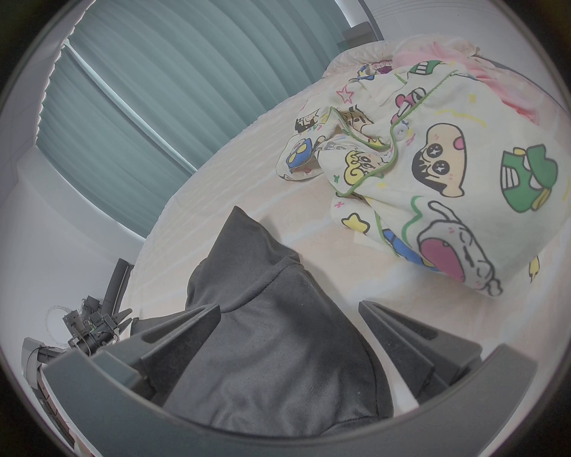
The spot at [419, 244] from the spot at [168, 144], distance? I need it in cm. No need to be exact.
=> Just about 167 centimeters.
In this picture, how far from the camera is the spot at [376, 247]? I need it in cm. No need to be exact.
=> That's 11 centimeters.
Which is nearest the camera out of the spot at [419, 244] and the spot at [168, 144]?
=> It's the spot at [419, 244].
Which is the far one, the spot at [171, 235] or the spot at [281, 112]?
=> The spot at [281, 112], by depth.
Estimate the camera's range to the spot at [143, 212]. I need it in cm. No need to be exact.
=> About 153 centimeters.
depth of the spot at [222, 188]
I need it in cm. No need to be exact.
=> Maybe 39 centimeters.
